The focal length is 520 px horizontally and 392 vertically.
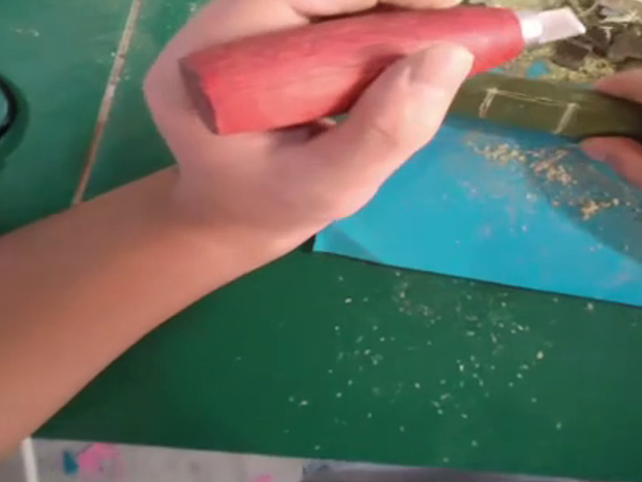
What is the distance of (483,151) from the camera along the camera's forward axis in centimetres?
21.9

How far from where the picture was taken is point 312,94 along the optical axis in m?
0.11

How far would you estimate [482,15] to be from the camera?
12.0 cm

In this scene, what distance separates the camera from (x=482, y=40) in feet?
0.40

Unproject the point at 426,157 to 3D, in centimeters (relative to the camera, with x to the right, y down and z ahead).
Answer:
(4.5, -4.7, 22.5)

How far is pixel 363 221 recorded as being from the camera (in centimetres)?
23.3

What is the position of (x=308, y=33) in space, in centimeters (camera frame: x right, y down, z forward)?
(-0.4, -6.0, 10.8)

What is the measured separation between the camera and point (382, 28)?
0.11 m

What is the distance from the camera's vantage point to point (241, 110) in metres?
0.11

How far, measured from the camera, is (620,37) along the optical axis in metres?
0.19

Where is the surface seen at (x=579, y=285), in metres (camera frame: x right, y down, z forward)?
(0.106, 0.026, 0.214)

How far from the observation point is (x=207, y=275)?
0.650ft
